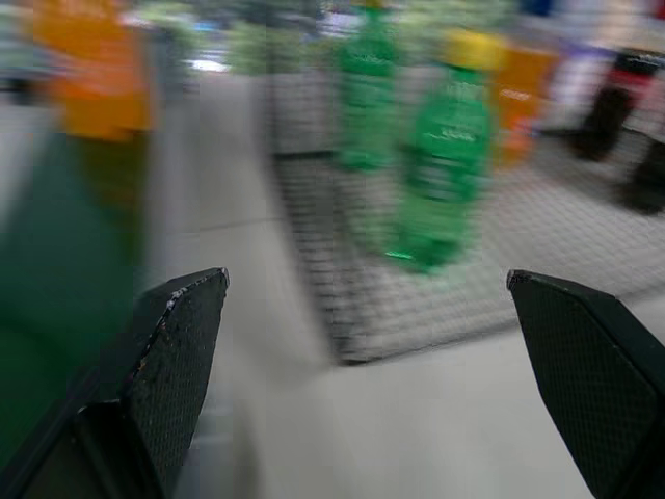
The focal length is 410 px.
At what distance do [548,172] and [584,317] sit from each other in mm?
414

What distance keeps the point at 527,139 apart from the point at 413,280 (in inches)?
8.50

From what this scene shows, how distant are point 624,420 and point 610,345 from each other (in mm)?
11

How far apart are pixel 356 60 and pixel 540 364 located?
1.055 feet

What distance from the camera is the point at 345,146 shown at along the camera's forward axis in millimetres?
403

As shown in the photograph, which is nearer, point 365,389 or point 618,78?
point 365,389

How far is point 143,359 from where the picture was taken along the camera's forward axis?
0.06m

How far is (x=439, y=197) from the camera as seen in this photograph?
0.26 metres

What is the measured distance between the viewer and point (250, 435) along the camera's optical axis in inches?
7.78

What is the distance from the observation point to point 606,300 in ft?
0.25

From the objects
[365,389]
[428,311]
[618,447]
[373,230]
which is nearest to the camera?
[618,447]

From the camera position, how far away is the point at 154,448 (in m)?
0.06

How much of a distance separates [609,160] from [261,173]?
0.39 metres

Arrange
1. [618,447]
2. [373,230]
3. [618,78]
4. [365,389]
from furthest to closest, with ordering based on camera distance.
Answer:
1. [618,78]
2. [373,230]
3. [365,389]
4. [618,447]

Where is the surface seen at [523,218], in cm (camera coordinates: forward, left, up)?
(36.0, -16.9, 2.8)

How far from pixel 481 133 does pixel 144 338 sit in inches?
8.94

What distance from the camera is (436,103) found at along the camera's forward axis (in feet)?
0.79

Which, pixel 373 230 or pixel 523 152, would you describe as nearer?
pixel 373 230

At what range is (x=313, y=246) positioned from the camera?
0.32 m

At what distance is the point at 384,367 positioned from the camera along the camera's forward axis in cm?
23.3

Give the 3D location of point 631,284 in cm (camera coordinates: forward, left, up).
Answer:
(29.8, -22.2, -2.5)

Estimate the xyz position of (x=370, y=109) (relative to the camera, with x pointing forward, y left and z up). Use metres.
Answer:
(0.372, -0.035, 0.129)

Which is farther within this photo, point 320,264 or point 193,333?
point 320,264
